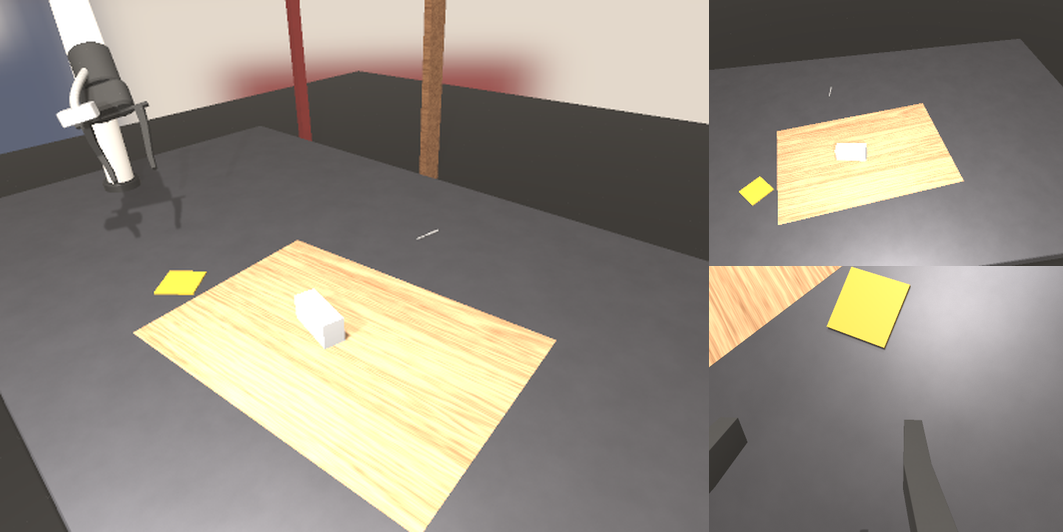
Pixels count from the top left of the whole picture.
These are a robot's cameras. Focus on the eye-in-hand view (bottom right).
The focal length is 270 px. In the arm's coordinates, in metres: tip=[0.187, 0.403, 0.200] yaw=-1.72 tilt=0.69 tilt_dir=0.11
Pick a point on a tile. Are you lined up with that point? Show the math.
Tile: at (868, 307)
Spot straight below the gripper: (904, 427)
Error right in the image ≈ -0.040 m
Error up in the image ≈ 0.125 m
Image right, in the arm's axes = (cos(yaw), sin(yaw)) = (cos(-1.72), sin(-1.72)) = (-0.149, -0.989)
Image up, in the arm's axes = (-sin(yaw), cos(yaw)) = (0.989, -0.149)
Move = error right · image right + error up · image up = -0.040 · (-0.149, -0.989) + 0.125 · (0.989, -0.149) = (0.130, 0.021) m
New position = tip + move = (0.187, 0.403) + (0.130, 0.021) = (0.317, 0.424) m
Distance to move = √(0.130² + 0.021²) = 0.132 m
Lined up (within 0.02 m)? 0.132 ≥ 0.02, so no
